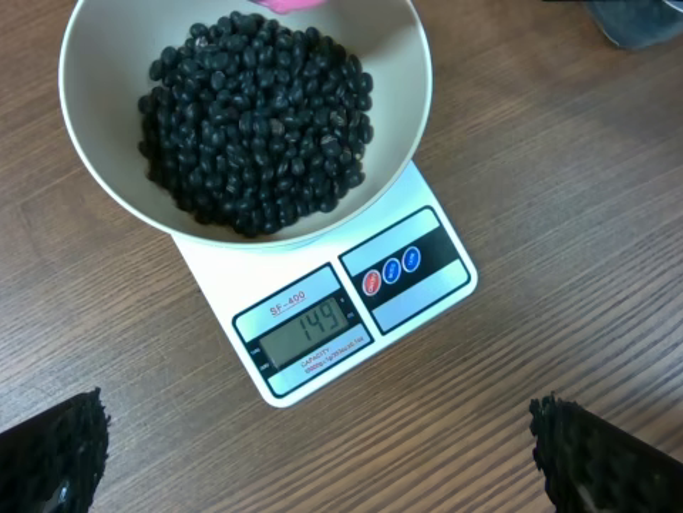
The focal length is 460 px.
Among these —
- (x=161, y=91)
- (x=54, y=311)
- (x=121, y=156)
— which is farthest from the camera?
(x=54, y=311)

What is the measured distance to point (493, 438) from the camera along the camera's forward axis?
11.55 inches

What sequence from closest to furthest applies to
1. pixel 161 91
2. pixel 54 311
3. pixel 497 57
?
pixel 161 91
pixel 54 311
pixel 497 57

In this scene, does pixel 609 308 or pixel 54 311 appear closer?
pixel 54 311

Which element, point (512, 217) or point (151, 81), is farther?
point (512, 217)

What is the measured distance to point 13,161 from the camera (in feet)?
0.955

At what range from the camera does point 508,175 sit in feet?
1.061

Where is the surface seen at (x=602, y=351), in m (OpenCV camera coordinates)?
(0.174, 0.063, 0.309)

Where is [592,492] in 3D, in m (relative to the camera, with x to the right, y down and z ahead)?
(0.044, 0.041, 0.081)

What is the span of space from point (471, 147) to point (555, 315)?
12.7 centimetres

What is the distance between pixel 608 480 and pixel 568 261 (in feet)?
0.876

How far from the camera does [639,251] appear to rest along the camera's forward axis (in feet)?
1.063

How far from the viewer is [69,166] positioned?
0.294 metres

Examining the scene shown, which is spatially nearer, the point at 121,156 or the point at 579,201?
the point at 121,156

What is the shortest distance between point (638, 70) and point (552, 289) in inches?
7.24

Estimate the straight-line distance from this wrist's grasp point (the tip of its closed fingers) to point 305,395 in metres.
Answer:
0.183

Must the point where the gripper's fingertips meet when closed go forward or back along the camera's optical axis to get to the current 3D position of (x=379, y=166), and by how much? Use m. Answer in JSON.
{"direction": "forward", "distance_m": 0.155}

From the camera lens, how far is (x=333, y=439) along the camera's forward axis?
11.16 inches

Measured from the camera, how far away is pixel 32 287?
0.918 feet

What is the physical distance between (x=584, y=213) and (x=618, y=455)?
28.7 cm

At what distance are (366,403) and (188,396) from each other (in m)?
0.109

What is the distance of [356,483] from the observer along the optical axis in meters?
0.281

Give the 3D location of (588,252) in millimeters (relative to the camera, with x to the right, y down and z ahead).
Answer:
(170, -2, 320)

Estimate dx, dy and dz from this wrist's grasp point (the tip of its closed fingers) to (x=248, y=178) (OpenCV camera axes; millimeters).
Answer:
(-46, -74, 145)

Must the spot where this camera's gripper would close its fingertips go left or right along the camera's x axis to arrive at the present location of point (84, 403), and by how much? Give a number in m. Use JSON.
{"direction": "left", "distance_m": 0.046}

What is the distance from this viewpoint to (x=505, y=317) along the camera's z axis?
307mm

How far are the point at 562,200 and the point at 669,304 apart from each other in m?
0.101
